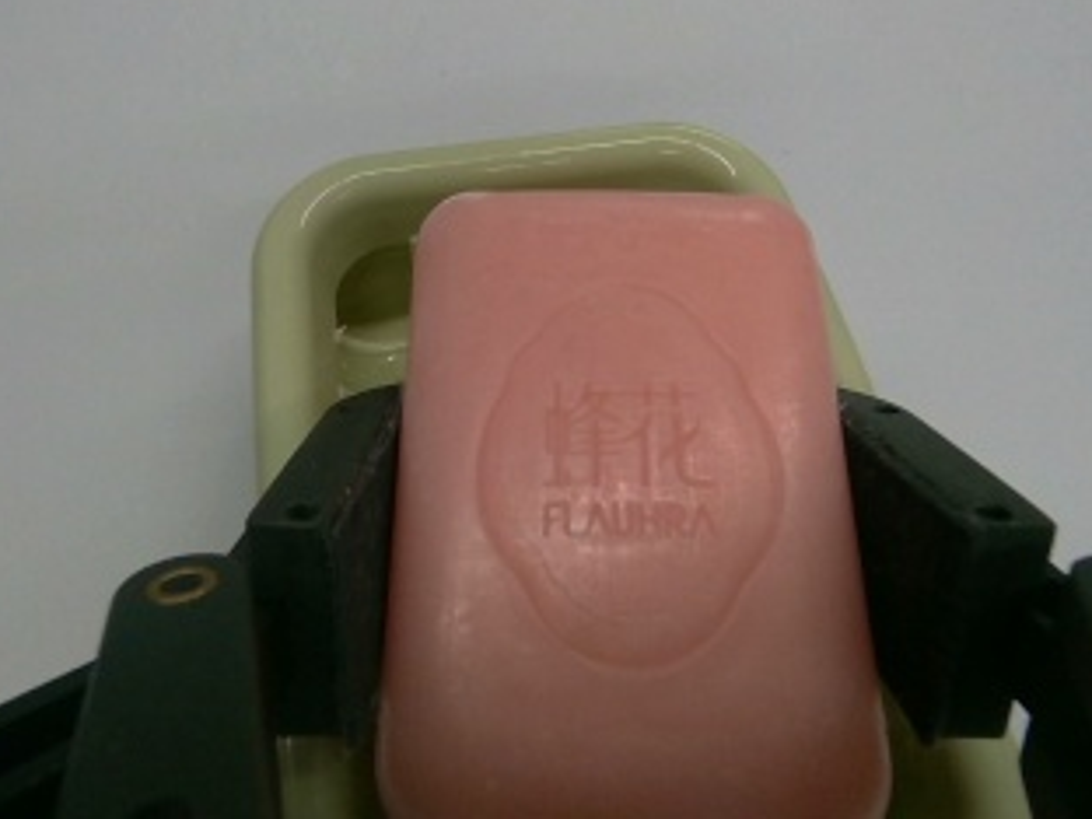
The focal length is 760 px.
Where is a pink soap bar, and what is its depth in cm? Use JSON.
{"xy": [628, 659], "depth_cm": 7.3}
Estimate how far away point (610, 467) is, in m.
0.080
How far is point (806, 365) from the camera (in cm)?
8.6
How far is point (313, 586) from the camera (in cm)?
6.9
